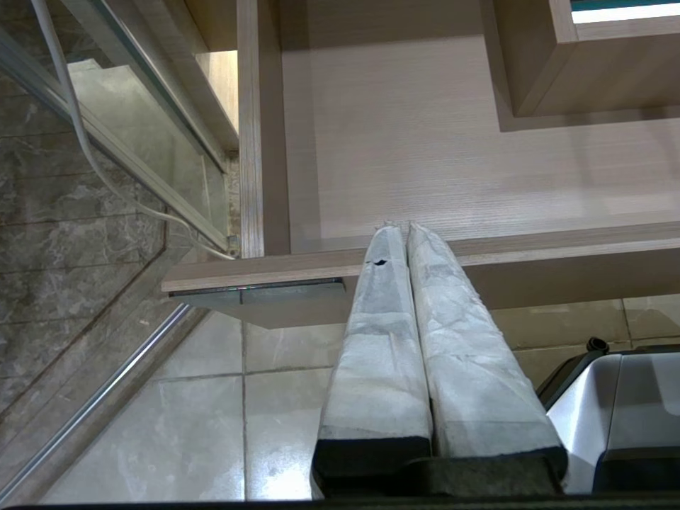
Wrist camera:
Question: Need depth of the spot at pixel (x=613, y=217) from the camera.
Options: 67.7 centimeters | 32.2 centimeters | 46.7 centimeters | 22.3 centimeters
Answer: 46.7 centimeters

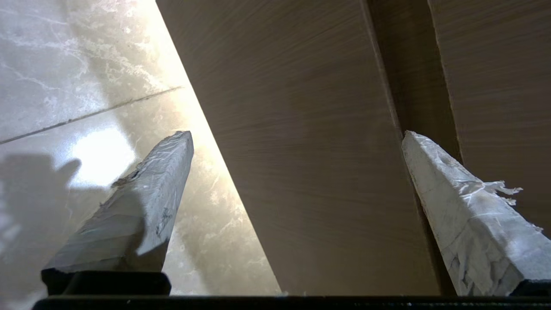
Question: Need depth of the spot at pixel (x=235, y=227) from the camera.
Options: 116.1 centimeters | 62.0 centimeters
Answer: 62.0 centimeters

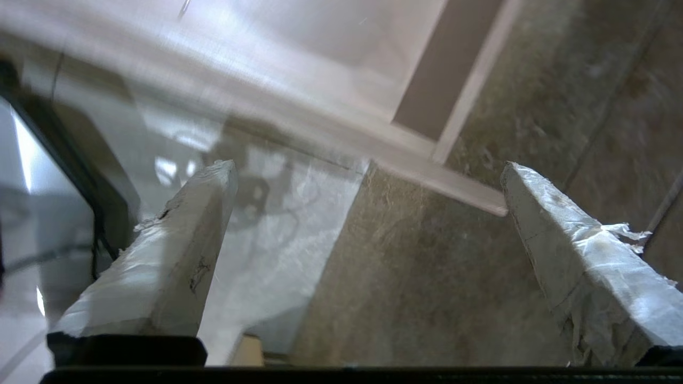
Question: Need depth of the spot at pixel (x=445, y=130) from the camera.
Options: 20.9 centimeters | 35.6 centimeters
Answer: 35.6 centimeters

